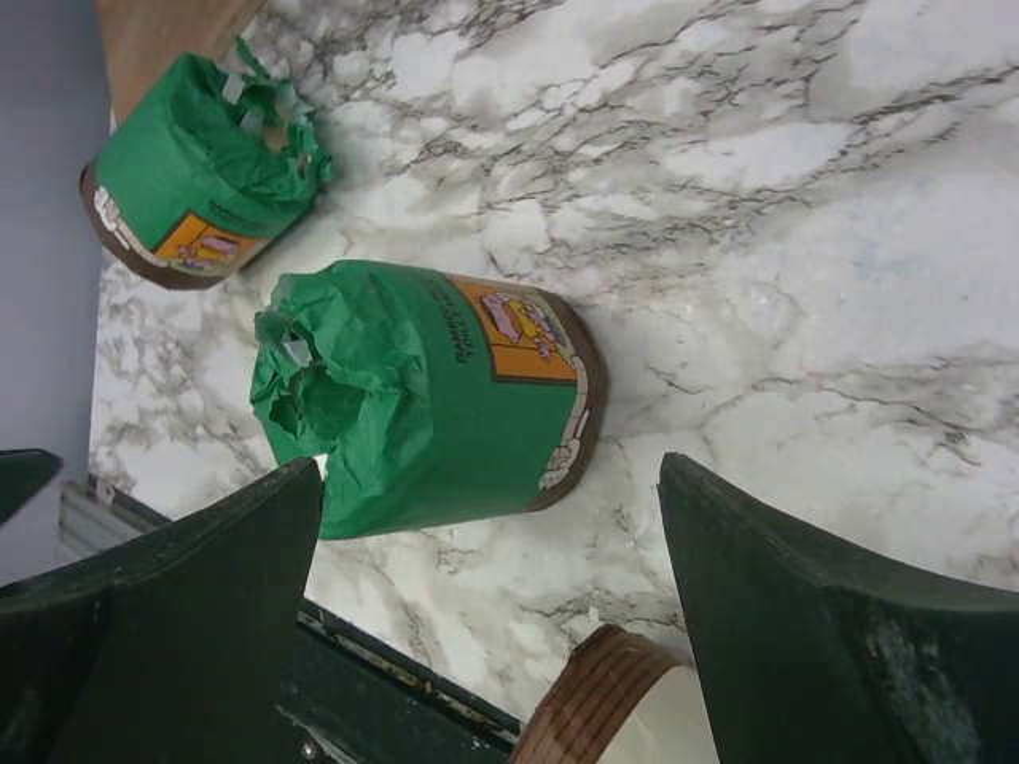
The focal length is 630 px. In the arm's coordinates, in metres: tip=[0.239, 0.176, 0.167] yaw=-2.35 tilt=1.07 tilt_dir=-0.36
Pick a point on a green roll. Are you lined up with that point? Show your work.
Green roll: at (448, 393)
Where the gripper would land, going straight down: (710, 445)
Error right in the image ≈ -0.049 m
Error up in the image ≈ 0.021 m
Image right, in the arm's axes = (cos(yaw), sin(yaw)) = (cos(-2.35), sin(-2.35)) = (-0.703, -0.711)
Image up, in the arm's axes = (-sin(yaw), cos(yaw)) = (0.711, -0.703)
Move = error right × image right + error up × image up = -0.049 × (-0.703, -0.711) + 0.021 × (0.711, -0.703) = (0.049, 0.020) m
New position = tip + move = (0.239, 0.176) + (0.049, 0.020) = (0.288, 0.196) m
Length of the move = √(0.049² + 0.020²) = 0.053 m
Lined up (within 0.02 m)? 0.053 ≥ 0.02, so no
